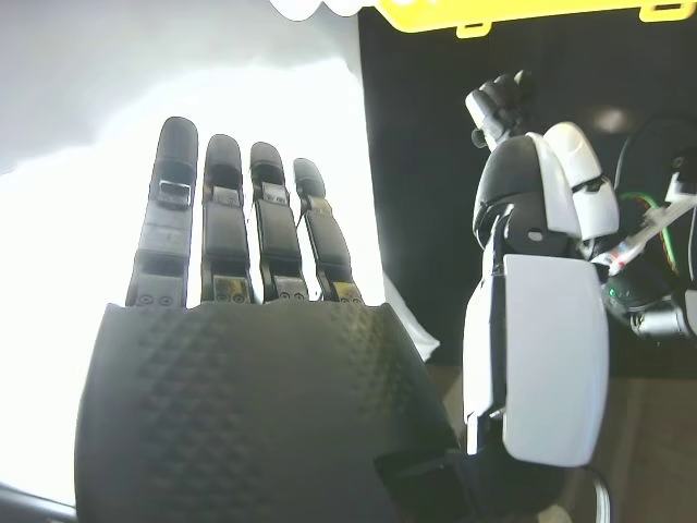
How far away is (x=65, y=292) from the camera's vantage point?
1.039 feet

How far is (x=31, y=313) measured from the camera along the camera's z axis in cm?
30.1

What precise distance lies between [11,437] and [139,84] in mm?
366

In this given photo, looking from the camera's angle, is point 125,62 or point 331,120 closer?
point 125,62

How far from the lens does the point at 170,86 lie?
1.098 feet

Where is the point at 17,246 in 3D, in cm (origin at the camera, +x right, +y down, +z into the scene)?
(-28.5, -2.1, 28.1)

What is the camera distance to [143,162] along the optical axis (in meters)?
0.335

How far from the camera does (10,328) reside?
29.3 cm

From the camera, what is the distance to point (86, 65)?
0.937 feet

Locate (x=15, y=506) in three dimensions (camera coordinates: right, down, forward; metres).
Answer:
(-0.358, 0.250, 0.343)

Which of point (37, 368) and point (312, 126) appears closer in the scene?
point (37, 368)

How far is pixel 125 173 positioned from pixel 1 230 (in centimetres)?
10.8

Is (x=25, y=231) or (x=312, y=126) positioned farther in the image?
(x=312, y=126)

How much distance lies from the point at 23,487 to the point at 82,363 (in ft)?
0.486

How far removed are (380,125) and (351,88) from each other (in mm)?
82

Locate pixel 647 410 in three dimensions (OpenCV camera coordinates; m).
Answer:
(0.827, 0.388, 0.925)

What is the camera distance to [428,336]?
809mm

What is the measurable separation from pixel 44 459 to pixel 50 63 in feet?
1.255

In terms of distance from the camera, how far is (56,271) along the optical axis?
1.004 ft

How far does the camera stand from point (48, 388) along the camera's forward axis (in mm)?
329

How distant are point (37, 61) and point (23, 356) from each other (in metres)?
0.258
